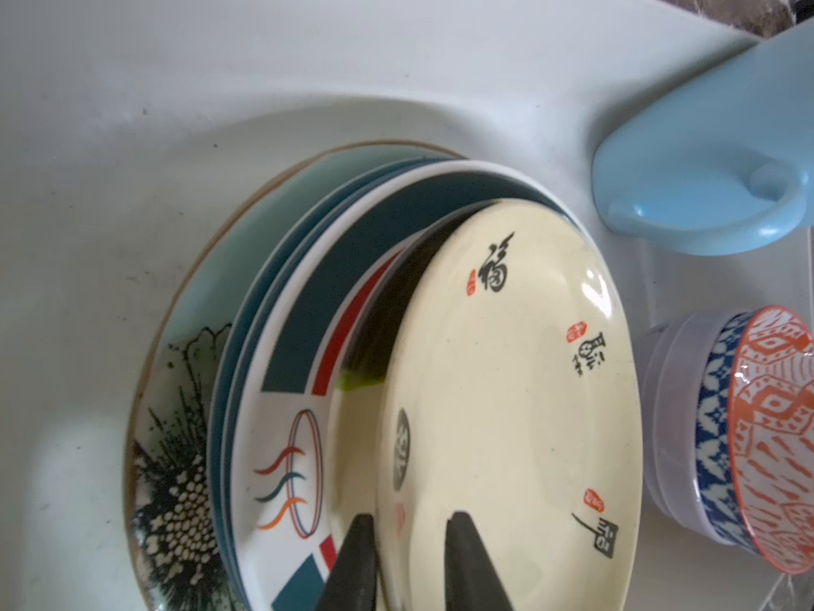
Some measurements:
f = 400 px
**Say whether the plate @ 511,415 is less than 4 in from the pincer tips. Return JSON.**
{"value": true}

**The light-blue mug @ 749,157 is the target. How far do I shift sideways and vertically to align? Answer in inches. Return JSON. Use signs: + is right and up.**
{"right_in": 6, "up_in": 3}

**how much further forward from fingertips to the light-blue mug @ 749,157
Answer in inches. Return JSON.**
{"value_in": 4}

